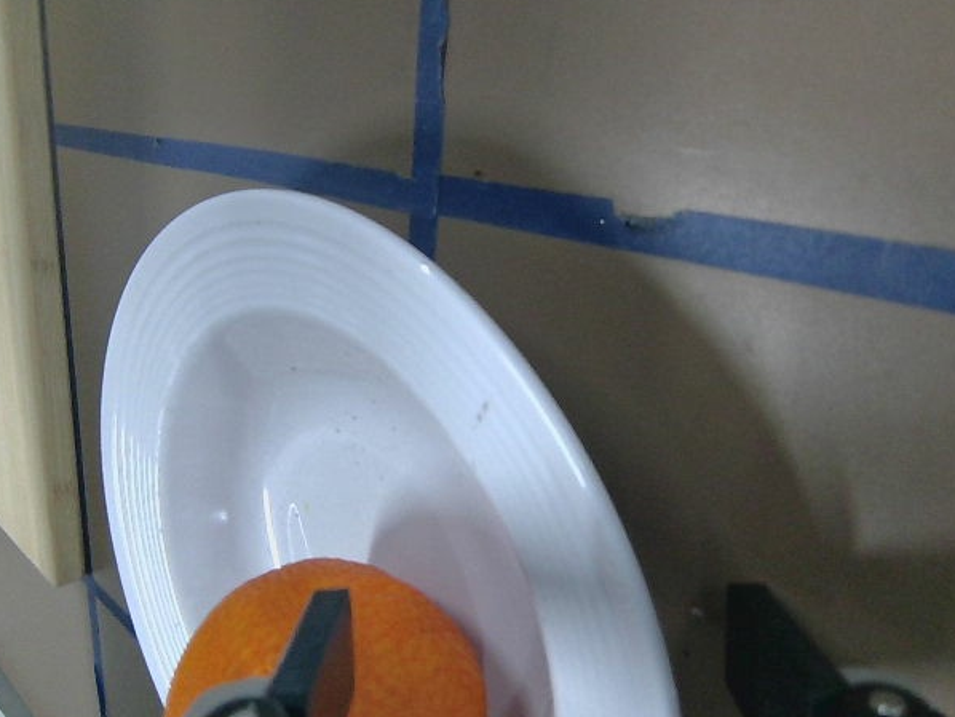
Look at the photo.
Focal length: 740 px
Left or right: where is the white round plate at x=312, y=398 relative to the jaws?
Looks like left.

quick check: the orange at x=419, y=681 left or right of the tool tip
Confirmed: left.

What depth would a depth sensor at the camera report for the orange at x=419, y=681? I need it in cm.
That's 16.2 centimeters.

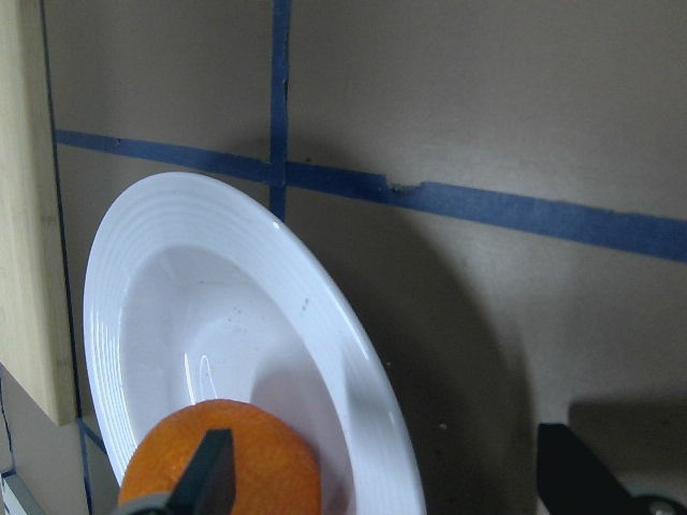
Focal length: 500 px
Left or right: where is the white round plate at x=210, y=305 relative to the jaws?
Looks like left.

quick check: the orange at x=275, y=466 left or right of the tool tip
Confirmed: left.

What depth would a depth sensor at the camera report for the orange at x=275, y=466? I need it in cm.
That's 17.7 centimeters.

